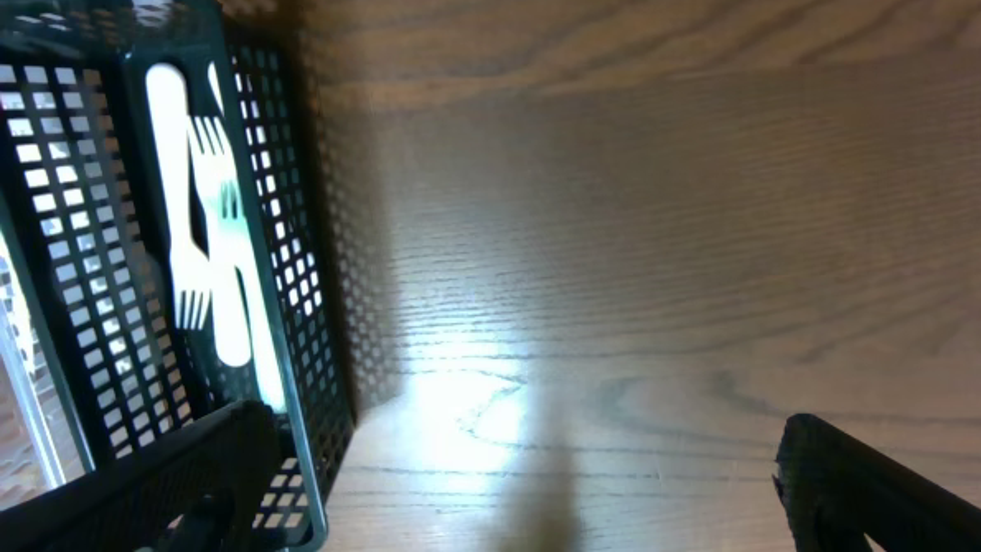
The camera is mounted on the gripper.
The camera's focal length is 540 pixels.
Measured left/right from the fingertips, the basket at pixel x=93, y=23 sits 20.7 centimetres to the left.
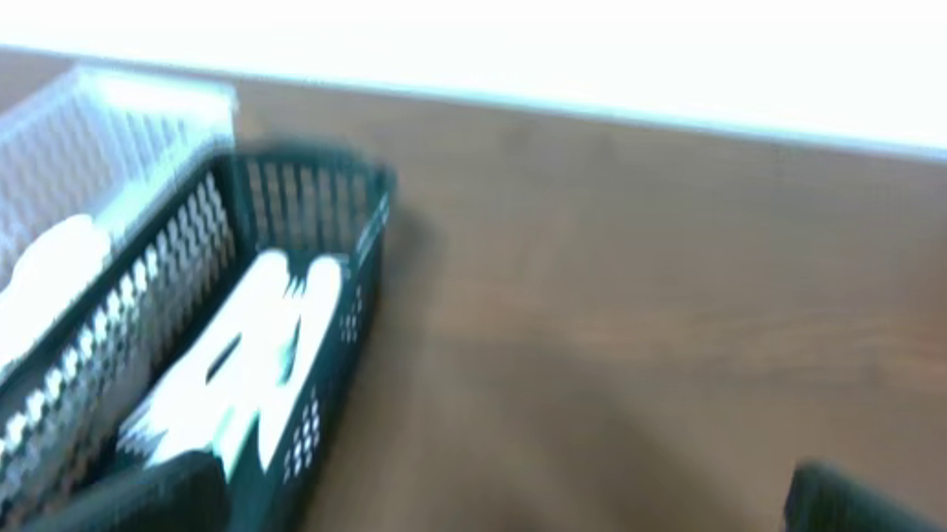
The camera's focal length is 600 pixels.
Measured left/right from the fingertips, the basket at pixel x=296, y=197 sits 14.3 centimetres to the left.
